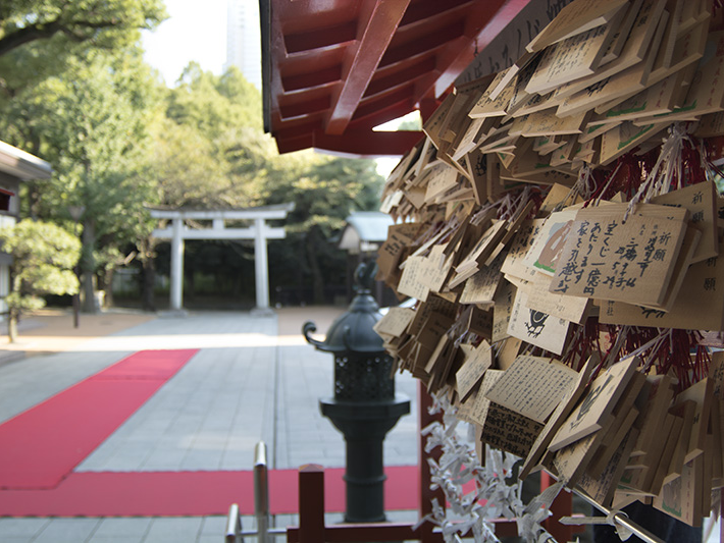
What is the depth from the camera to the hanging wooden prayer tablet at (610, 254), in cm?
70.5
